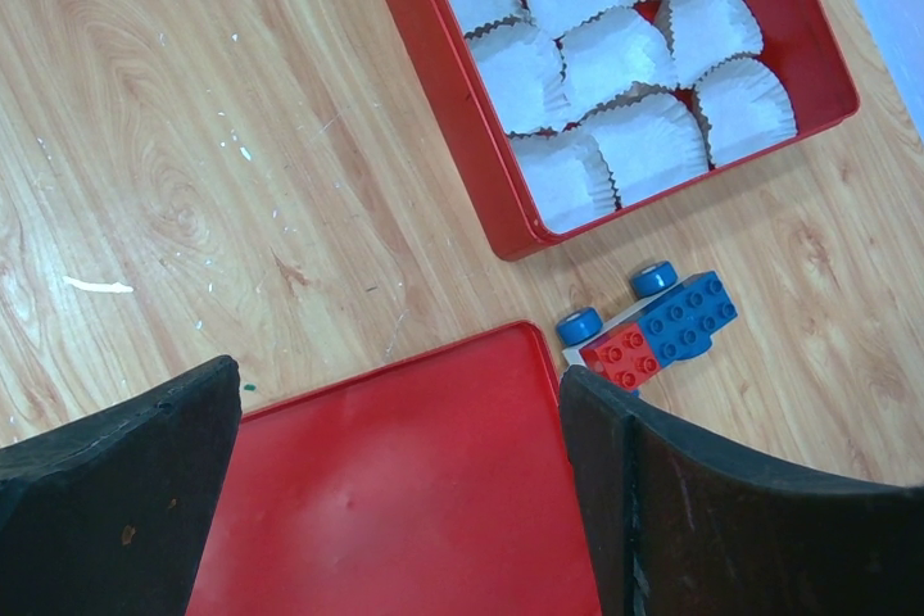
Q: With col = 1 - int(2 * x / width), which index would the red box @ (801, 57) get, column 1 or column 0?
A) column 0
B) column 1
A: A)
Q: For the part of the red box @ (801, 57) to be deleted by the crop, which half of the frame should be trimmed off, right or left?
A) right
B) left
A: A)
